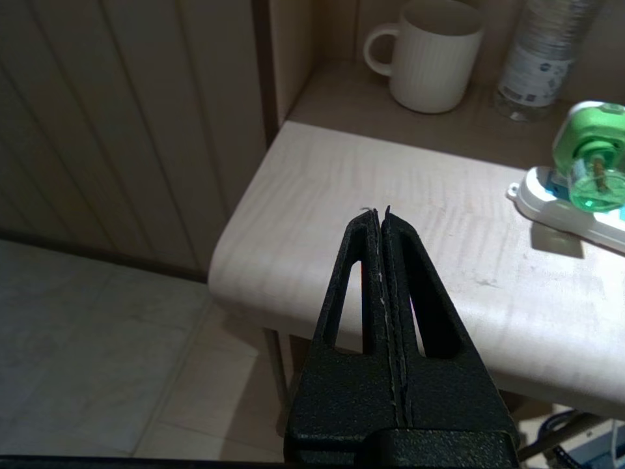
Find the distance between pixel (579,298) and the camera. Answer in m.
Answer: 0.341 m
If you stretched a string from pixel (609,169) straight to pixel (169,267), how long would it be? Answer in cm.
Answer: 115.0 cm
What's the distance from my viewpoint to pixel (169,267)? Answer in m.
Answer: 1.260 m
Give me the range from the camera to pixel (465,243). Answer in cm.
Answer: 38.0 cm
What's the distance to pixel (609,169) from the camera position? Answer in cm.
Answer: 31.6 cm
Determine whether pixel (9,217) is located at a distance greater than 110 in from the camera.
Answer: no
